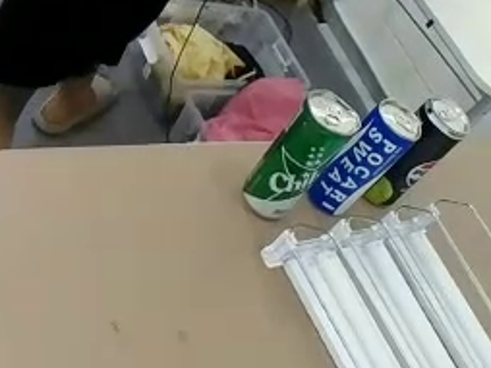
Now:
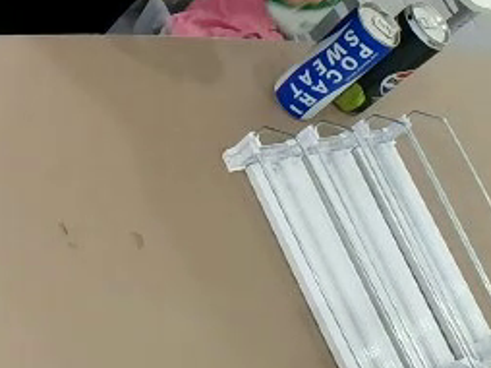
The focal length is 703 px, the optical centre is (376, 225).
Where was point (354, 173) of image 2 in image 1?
[387, 262]
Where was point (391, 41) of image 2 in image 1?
[413, 135]
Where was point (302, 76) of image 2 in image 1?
[331, 174]
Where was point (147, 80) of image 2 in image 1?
[186, 185]
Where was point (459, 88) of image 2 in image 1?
[485, 174]
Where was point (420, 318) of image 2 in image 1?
out of view
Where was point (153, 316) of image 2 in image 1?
out of view
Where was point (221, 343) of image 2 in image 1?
out of view
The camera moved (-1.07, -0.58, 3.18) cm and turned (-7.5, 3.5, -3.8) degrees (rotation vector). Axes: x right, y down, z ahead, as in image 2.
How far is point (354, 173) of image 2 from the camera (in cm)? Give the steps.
Match in image 1: (387, 262)
Lens distortion: small
Without the rotation = (387, 262) rotated by (7.5, -3.5, 3.8) degrees = (345, 169)
Disparity in x = 345 - 354 = -9 px, too small to triangulate
Estimated depth ≈ 69.5 cm
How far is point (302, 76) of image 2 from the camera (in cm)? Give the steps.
Match in image 1: (331, 174)
Lens distortion: small
Without the rotation = (331, 174) rotated by (7.5, -3.5, 3.8) degrees = (293, 75)
Disparity in x = 293 - 302 = -9 px, too small to triangulate
Estimated depth ≈ 65.0 cm
